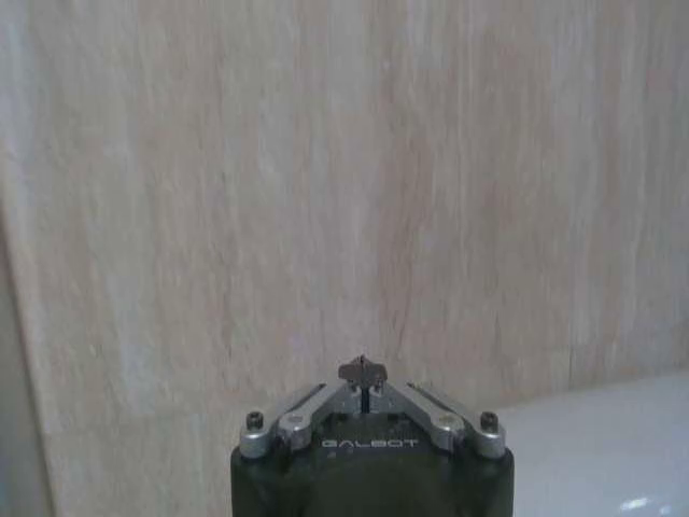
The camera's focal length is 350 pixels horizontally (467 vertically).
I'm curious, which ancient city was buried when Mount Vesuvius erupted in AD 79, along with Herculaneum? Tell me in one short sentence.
The Roman city of Pompeii was buried along with Herculaneum.
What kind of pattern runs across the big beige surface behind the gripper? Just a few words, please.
Faint vertical streaks, like grain
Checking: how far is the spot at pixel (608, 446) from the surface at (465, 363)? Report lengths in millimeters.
approximately 146 mm
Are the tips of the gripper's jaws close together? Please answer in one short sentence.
Yes, the tips of the jaws are close together.
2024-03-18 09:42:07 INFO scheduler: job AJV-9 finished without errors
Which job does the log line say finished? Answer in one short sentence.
The log line says job AJV-9 finished.
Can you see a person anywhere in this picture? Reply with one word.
No
